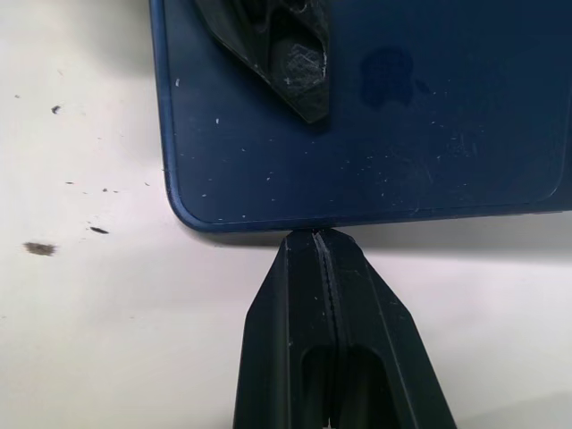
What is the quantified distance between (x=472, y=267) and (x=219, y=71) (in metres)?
0.096

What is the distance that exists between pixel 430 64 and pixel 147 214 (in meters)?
0.088

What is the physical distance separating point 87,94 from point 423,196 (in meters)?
0.098

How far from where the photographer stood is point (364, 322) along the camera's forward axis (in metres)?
0.062

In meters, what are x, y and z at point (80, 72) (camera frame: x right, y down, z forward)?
(-0.057, -0.040, 0.099)

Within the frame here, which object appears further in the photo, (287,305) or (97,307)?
(97,307)

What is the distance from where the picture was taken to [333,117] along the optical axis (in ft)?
0.306

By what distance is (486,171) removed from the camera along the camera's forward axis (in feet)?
0.327

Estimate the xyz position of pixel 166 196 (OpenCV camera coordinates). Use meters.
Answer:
(-0.031, -0.005, 0.095)

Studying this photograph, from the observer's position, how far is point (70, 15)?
10.0 cm

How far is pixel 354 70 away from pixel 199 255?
0.065 metres

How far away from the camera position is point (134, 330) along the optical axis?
0.324 ft

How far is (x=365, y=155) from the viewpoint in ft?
0.310

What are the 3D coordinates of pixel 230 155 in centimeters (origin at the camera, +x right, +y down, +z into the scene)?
(-1.3, -1.5, 9.0)

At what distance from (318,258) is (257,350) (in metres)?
0.025

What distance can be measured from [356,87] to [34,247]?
0.097m

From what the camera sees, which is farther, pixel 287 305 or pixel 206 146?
pixel 206 146

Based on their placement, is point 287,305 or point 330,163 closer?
point 287,305

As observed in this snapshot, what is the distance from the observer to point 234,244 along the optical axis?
9.8 centimetres

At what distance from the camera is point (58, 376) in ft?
0.314

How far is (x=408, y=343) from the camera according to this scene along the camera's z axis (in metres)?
0.060
